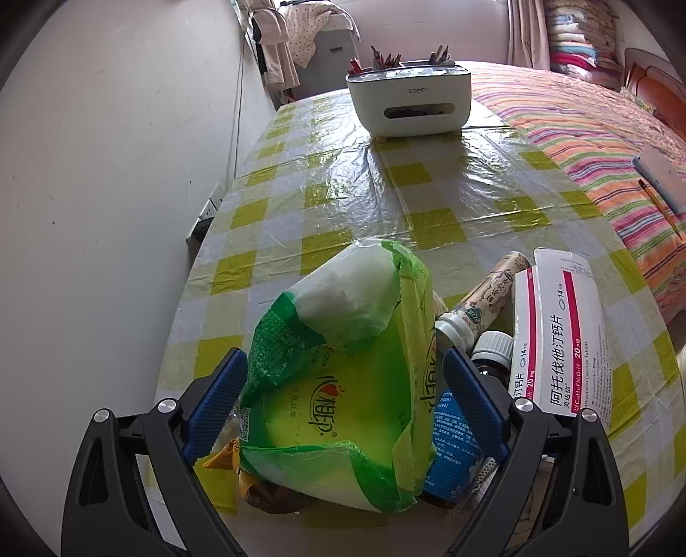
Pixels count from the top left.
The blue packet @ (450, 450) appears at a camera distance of 4 in.
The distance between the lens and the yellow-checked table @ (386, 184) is 13 in.
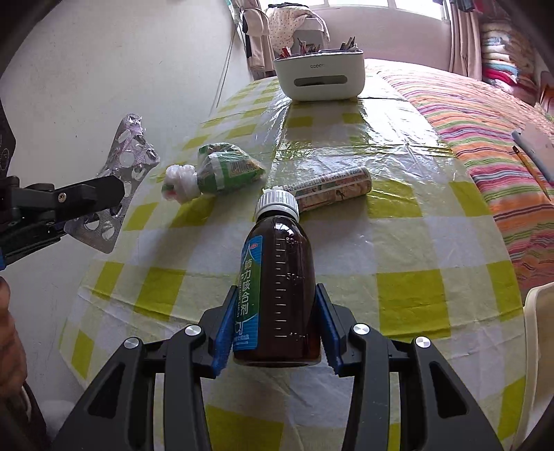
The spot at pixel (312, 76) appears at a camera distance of 14 in.
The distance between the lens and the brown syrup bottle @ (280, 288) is 4 in.
